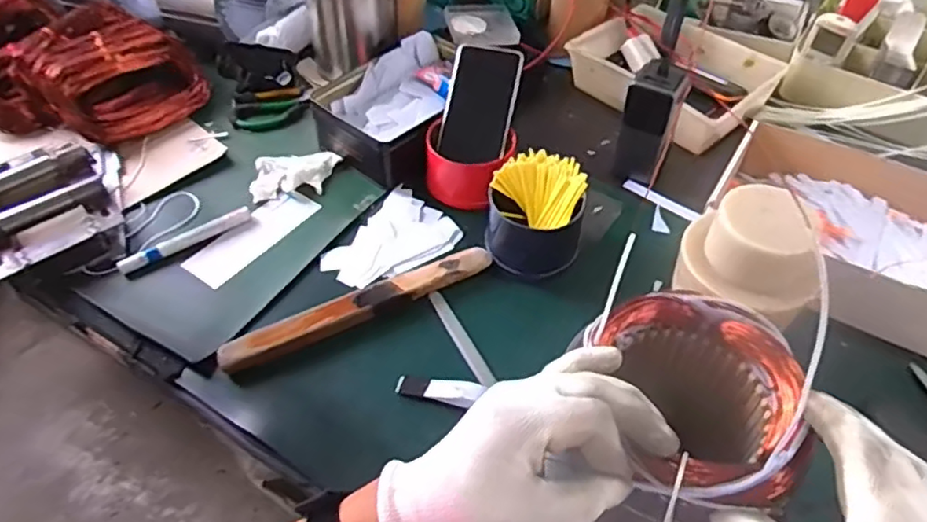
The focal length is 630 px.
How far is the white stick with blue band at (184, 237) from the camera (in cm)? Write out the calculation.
Opposite edges: (117, 269), (250, 212)
Actual size ≈ 15.7 cm
Size in pixels = √((250 - 117)² + (269 - 212)²) = 145 px
Depth = focal length · actual size / size in pixels = 630 · 15.7 / 145 = 68.2 cm
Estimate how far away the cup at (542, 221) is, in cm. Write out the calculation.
Opposite edges: (536, 150), (536, 278)
Actual size ≈ 13.5 cm
Size in pixels = 278 - 150 = 128 px
Depth = focal length · actual size / size in pixels = 630 · 13.5 / 128 = 66.4 cm
